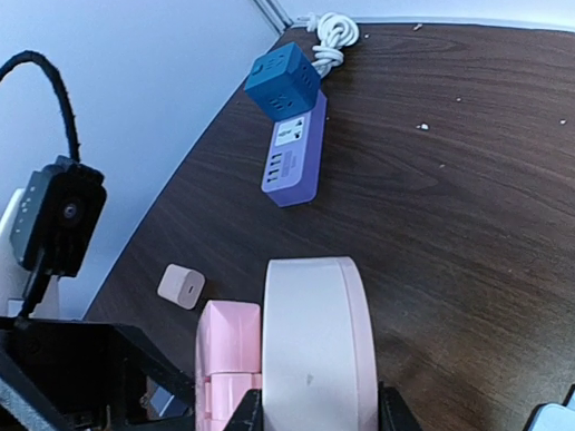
The breadth of the blue cube is about 76 mm.
The camera depth at the blue cube is 382 mm.
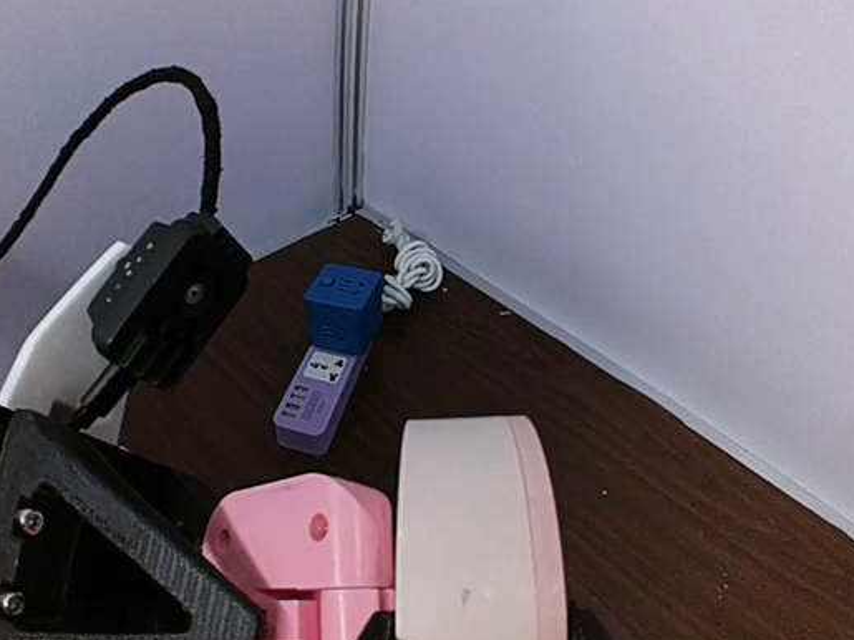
The breadth of the socket @ (309, 412) is about 56 mm.
The camera depth at the socket @ (309, 412) is 482 mm.
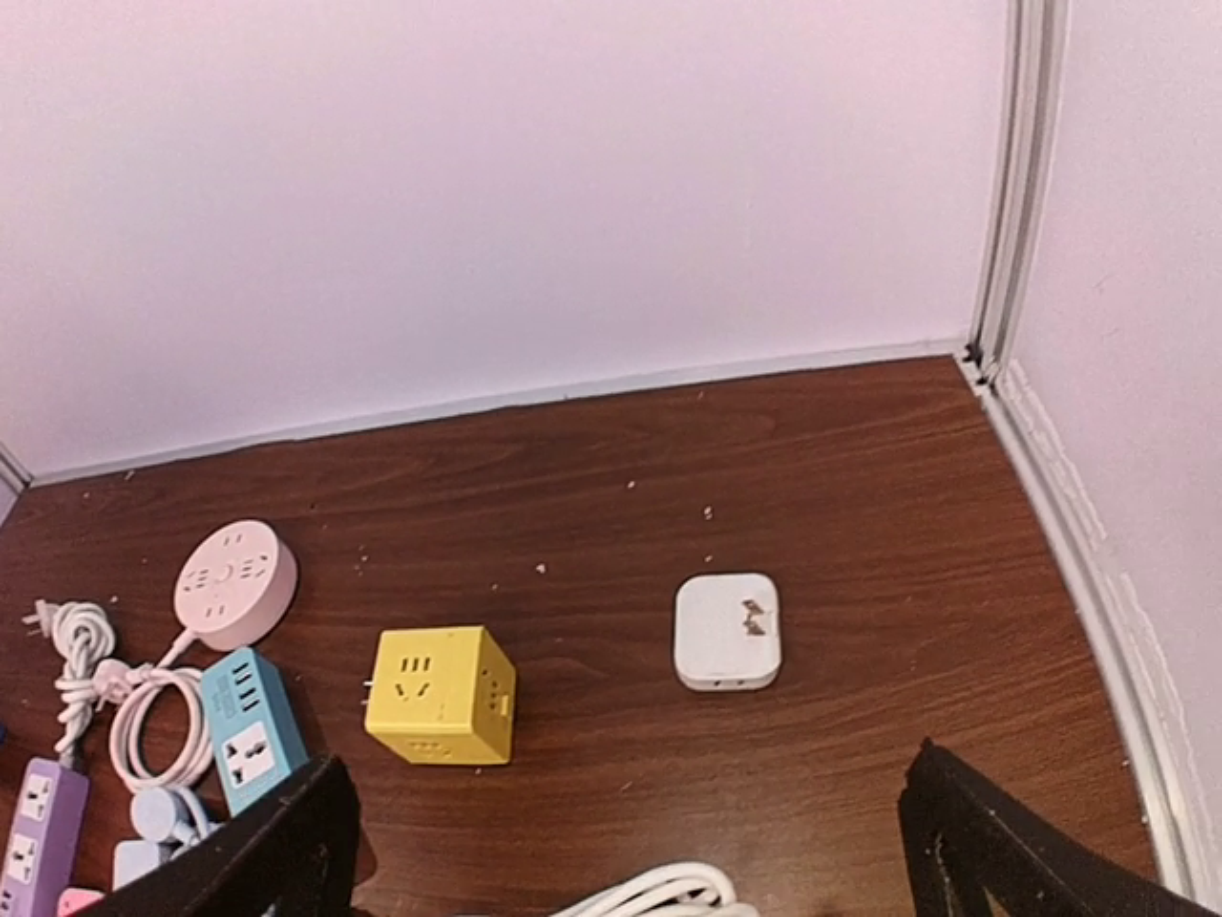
The breadth of the white adapter @ (728, 612) is about 56 mm.
The camera depth at the white adapter @ (728, 612) is 345 mm.
